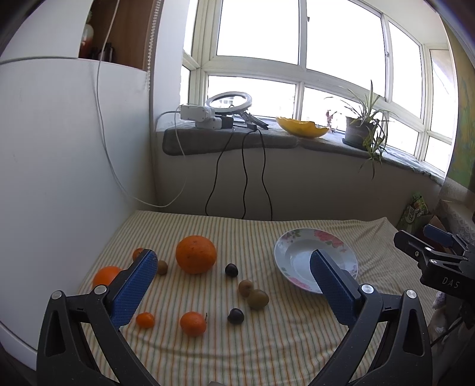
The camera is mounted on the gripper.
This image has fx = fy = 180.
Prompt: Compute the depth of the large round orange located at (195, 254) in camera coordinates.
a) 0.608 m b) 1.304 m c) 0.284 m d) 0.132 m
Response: c)

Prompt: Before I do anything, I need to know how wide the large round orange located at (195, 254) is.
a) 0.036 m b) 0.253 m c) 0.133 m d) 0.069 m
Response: d)

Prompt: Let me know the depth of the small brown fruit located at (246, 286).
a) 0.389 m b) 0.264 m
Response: b)

